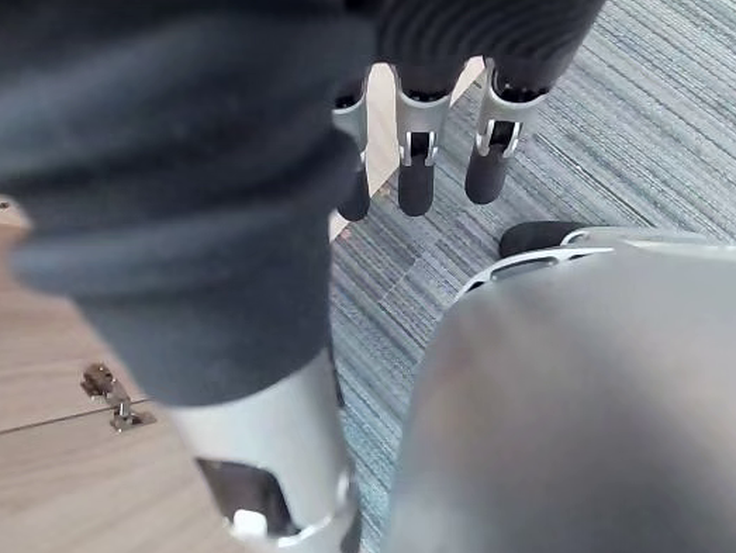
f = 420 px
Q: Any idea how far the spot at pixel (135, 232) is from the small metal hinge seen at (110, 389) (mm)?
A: It comes to 602 millimetres.
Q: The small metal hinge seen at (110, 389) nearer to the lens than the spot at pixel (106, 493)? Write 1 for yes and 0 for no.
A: 0
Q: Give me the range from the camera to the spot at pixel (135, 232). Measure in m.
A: 0.045 metres.
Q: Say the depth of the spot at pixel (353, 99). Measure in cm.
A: It's 12.2 centimetres away.
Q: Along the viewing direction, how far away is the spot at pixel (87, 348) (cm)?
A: Roughly 55.9 centimetres.
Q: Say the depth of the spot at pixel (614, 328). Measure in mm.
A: Maybe 148 millimetres.
